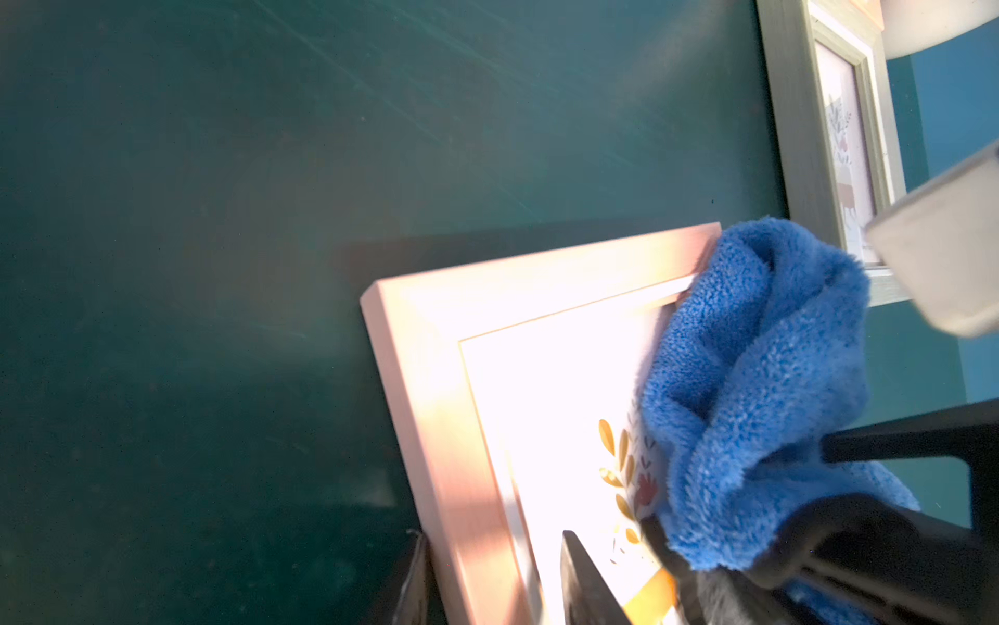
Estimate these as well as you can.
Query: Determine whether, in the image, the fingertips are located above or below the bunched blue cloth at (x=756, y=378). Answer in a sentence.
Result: In the image, the fingertips are below the bunched blue cloth at (x=756, y=378).
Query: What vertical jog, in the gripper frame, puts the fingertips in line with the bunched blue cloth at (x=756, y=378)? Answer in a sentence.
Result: I'd say 2.5 cm up.
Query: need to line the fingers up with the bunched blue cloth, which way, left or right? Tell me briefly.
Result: Going by the photo, right.
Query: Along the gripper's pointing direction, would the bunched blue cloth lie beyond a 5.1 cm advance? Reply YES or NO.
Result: NO
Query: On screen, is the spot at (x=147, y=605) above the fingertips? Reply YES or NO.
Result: NO.
